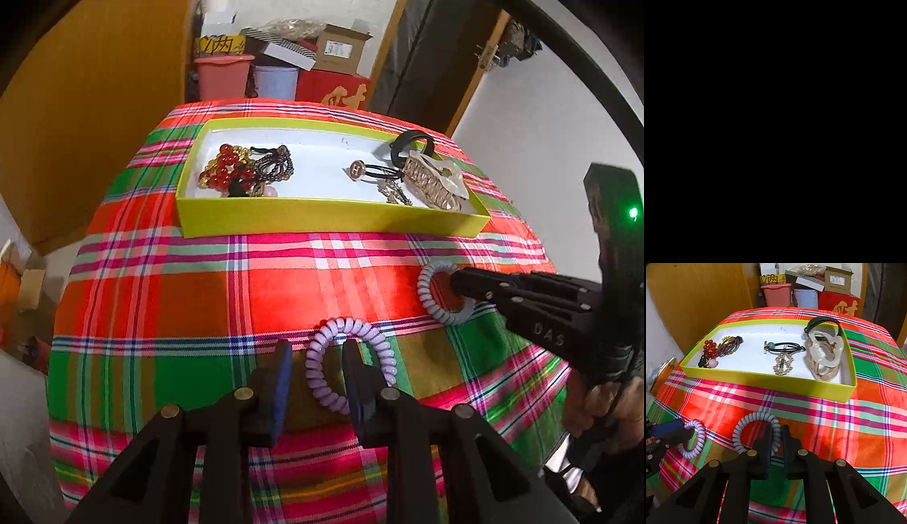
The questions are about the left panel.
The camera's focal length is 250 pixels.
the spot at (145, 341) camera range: 110 mm
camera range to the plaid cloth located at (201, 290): 135 mm
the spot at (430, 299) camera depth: 164 mm
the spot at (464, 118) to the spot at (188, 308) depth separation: 1301 mm
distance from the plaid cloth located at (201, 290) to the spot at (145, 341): 46 mm
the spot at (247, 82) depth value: 729 mm
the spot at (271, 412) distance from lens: 71 mm
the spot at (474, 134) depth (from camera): 1422 mm
